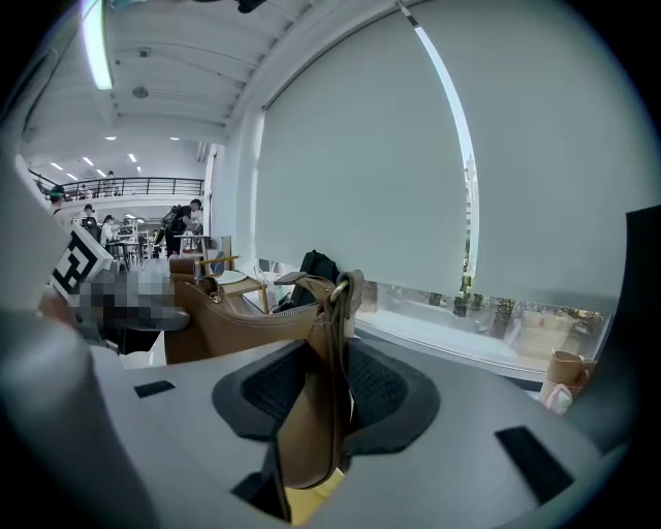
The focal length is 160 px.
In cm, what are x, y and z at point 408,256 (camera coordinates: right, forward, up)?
(31.1, 59.1, 1.8)

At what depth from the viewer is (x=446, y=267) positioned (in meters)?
0.496

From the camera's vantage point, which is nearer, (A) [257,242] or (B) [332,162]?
(B) [332,162]

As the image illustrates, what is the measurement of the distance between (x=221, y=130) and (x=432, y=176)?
123.12 inches

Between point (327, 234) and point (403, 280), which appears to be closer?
point (403, 280)

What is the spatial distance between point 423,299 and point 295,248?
0.998 metres

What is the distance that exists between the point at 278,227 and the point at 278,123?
102.1 cm

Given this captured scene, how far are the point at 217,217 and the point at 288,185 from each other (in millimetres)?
1901

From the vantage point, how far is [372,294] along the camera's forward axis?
3.836 feet

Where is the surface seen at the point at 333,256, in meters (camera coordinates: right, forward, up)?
(0.011, 0.855, 0.025)

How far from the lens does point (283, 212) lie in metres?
1.143

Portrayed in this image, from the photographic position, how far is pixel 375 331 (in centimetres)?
82.2

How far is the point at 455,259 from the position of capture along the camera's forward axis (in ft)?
1.538

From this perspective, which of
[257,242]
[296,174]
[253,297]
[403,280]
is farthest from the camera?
[257,242]

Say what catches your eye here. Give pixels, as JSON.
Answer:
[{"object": "bag", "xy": [239, 324]}]

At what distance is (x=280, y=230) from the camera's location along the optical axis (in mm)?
1191

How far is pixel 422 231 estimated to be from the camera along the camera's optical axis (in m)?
0.540

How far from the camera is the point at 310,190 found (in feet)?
3.034
